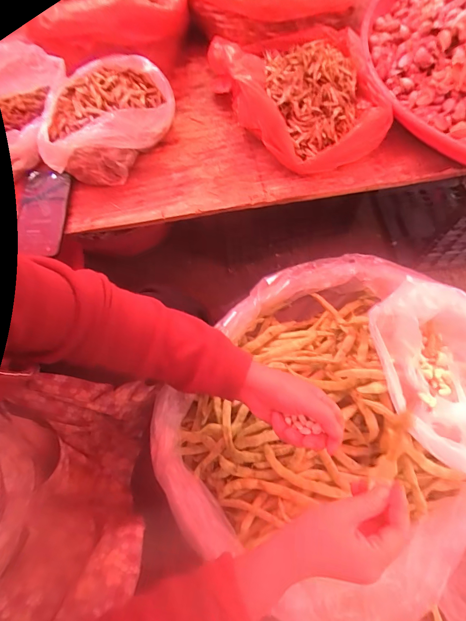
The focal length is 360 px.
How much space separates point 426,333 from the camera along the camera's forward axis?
538mm

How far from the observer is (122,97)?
628 millimetres

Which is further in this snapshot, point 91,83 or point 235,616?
point 91,83

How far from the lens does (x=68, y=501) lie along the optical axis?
0.54m

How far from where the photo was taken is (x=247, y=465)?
1.742 feet

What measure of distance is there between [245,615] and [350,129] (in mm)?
646

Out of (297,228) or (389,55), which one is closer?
(389,55)

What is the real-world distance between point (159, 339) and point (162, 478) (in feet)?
0.65

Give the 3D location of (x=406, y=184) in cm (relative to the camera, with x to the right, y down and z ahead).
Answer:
(29.0, -21.2, 60.1)

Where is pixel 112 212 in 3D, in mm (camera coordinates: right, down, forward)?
(-202, -165, 603)

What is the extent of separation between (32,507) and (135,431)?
22.2 cm

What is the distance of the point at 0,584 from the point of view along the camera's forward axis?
38.7 cm

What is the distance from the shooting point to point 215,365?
0.42 meters

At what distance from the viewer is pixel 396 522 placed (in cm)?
34.1

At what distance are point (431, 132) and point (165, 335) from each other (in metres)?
0.53

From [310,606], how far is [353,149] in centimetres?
64.9

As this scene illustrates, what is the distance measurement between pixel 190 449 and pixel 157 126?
0.55 metres

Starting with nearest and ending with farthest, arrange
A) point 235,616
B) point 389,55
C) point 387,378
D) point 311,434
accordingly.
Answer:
point 235,616 < point 311,434 < point 387,378 < point 389,55

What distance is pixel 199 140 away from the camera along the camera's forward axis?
660mm

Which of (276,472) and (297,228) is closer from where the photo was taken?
(276,472)

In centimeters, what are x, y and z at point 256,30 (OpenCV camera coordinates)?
(4.4, -52.7, 67.6)

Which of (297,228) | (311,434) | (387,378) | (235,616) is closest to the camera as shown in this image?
(235,616)

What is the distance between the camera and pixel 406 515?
0.34 m
